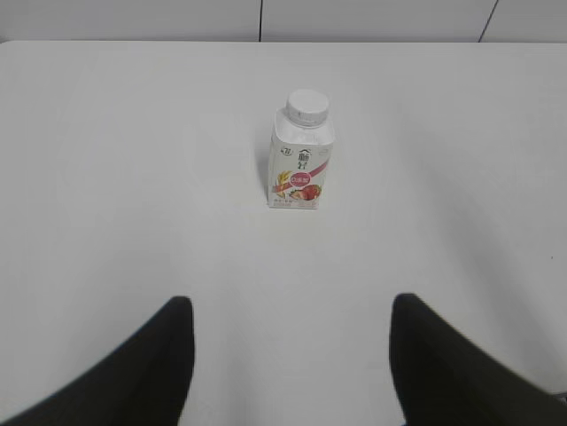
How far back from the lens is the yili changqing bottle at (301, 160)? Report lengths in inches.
approx. 16.3 inches
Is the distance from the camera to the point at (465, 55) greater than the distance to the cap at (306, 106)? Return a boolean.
true
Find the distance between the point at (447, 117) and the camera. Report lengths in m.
approx. 0.604 metres
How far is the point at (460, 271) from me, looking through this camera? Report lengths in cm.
approx. 43.2 centimetres
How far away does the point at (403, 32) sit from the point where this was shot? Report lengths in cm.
approx. 73.3 centimetres
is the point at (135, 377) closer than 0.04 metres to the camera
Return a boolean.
false
